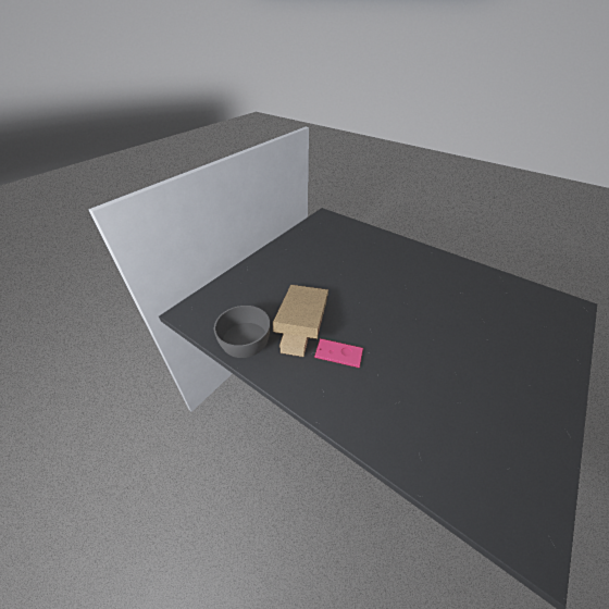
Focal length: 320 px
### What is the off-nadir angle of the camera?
46°.

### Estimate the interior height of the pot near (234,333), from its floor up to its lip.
67 millimeters.

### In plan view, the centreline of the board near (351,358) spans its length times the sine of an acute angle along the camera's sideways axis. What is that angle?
75°.

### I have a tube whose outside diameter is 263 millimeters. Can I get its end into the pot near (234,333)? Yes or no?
No.

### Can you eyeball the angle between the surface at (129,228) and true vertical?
0°.

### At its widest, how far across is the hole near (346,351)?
35 millimeters.

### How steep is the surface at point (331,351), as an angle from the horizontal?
0°.

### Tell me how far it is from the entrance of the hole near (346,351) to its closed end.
5 millimeters.

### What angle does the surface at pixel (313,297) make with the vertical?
79°.

